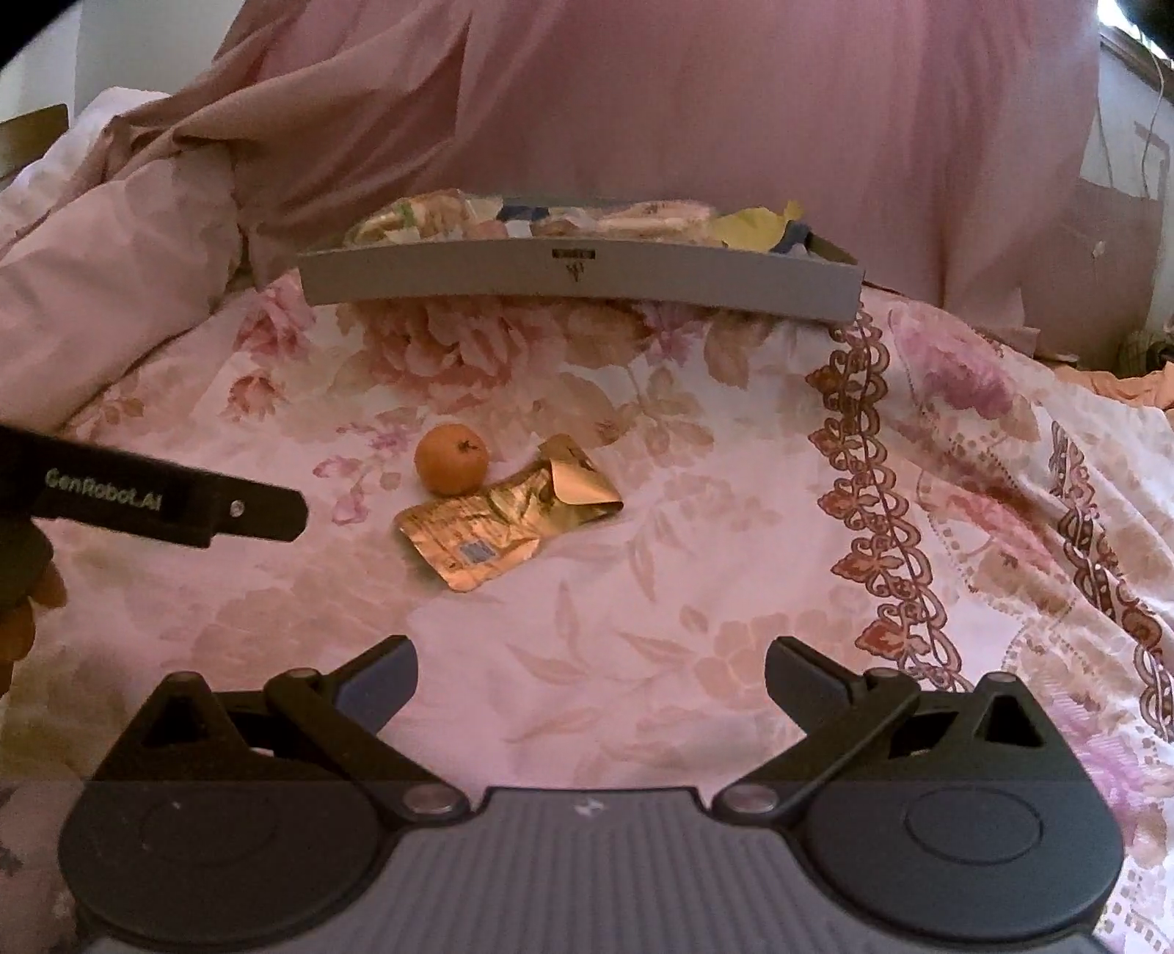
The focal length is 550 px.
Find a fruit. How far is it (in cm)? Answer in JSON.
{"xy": [450, 459], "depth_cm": 24.8}
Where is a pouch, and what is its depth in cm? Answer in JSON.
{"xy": [499, 531], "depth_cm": 23.2}
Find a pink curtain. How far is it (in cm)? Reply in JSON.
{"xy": [734, 110], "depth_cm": 42.8}
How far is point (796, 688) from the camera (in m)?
0.111
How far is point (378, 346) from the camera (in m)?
0.343
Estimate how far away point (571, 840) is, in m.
0.050
